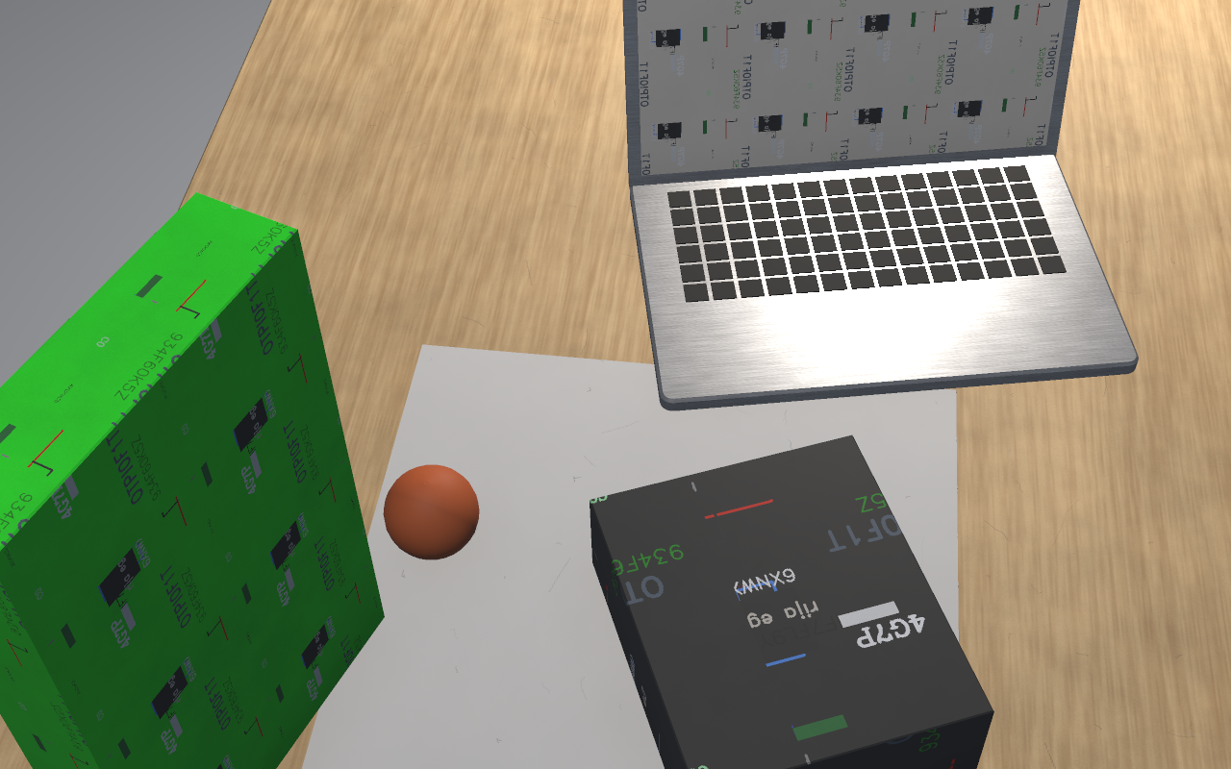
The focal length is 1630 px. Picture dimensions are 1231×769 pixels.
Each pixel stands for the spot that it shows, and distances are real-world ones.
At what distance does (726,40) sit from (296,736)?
54.5 centimetres

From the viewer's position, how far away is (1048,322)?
1.085 metres

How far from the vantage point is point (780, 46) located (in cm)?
112.2

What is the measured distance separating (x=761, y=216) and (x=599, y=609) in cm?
34.2

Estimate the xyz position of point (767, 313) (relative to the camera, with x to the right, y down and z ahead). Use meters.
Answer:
(0.103, -0.048, 1.095)

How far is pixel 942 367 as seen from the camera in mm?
1060

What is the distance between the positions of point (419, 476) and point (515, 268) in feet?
0.788

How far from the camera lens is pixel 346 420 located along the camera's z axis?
1055 mm

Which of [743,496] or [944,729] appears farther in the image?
[743,496]

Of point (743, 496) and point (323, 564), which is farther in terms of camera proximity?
point (743, 496)

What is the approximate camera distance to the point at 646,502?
36.49 inches

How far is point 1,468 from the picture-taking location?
2.073ft

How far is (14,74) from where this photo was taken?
260.0 cm

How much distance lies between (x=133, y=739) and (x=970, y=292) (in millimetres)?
629

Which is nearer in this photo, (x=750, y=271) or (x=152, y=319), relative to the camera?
(x=152, y=319)

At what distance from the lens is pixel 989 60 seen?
1.143m

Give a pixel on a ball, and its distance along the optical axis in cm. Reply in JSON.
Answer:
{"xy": [431, 511], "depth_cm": 94.1}

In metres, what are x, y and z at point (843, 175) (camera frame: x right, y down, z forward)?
(0.167, -0.153, 1.186)
